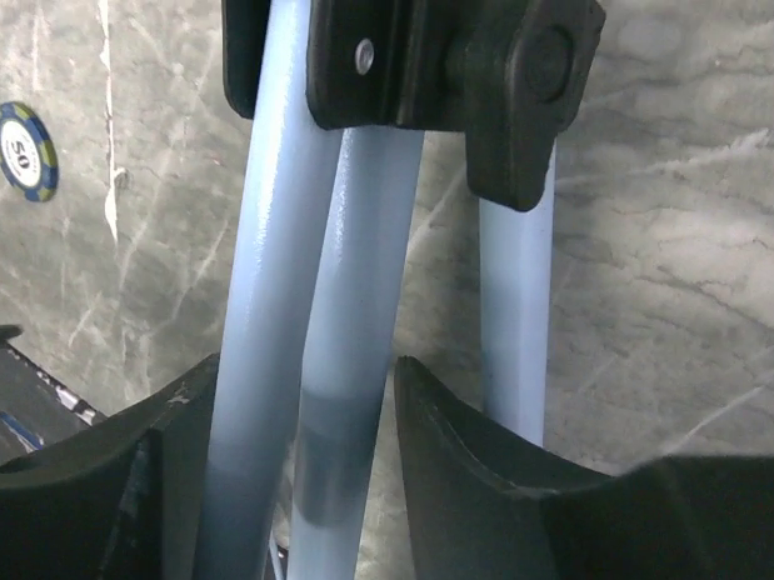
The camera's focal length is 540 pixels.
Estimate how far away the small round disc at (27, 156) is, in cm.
20.2
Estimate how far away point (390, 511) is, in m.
0.182
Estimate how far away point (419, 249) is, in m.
0.140
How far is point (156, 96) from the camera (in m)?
0.170
